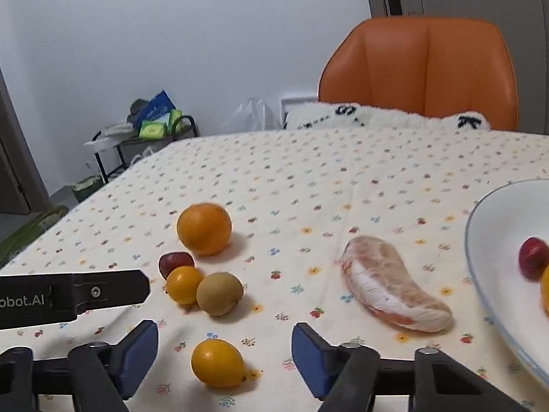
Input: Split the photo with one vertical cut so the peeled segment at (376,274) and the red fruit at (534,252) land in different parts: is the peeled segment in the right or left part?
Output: left
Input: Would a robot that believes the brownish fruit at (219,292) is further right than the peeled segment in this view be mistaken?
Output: yes
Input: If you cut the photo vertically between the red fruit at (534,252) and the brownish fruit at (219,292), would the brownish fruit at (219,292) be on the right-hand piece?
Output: no
